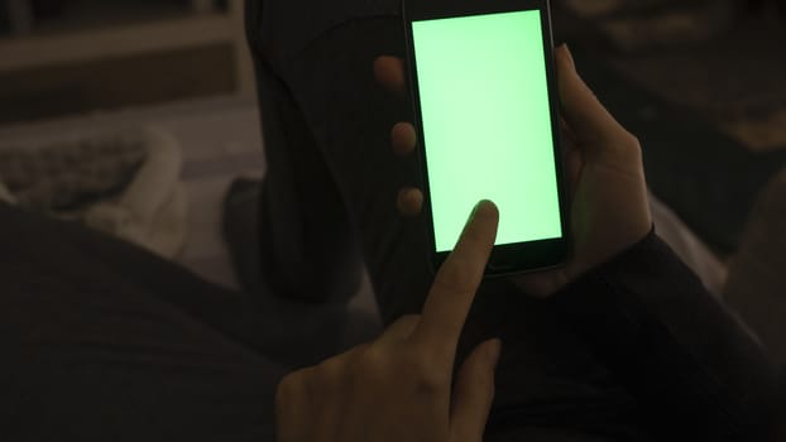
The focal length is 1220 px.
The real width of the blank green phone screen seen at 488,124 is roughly 5.6 centimeters.
